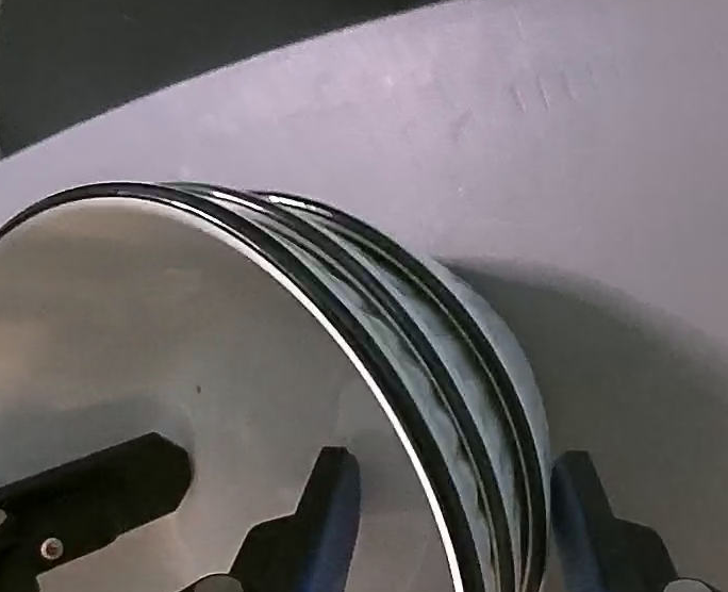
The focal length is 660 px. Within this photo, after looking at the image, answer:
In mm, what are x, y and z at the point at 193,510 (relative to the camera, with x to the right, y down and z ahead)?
(-40, 49, 142)

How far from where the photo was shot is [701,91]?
0.122m

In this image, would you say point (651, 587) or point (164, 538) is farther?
point (164, 538)

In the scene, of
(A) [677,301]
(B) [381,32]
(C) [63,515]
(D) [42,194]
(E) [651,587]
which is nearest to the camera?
(E) [651,587]

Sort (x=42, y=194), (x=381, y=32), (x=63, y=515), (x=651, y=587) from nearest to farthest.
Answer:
1. (x=651, y=587)
2. (x=63, y=515)
3. (x=381, y=32)
4. (x=42, y=194)

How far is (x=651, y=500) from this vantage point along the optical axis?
0.447 feet

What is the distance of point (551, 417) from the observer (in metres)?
0.146

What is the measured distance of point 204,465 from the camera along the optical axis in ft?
0.454

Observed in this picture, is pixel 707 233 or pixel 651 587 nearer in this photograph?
pixel 651 587

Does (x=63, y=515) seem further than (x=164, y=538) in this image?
No

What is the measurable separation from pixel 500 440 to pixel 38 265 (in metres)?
0.078

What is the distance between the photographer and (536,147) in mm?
141

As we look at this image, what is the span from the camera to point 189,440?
0.448 feet

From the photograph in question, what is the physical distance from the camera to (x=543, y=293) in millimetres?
144

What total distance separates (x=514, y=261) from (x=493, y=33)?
0.054 m

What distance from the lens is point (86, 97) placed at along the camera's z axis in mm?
529

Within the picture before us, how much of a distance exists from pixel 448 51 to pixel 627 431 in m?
0.099

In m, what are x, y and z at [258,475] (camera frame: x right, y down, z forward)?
(-0.024, 0.039, 0.138)

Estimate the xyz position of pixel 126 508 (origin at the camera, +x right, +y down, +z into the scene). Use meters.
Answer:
(-0.049, 0.042, 0.122)

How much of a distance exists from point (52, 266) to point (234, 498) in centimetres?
6.6

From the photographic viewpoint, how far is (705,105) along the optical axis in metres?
0.122

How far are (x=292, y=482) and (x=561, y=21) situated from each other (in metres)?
0.118

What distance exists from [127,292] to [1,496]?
4.4cm
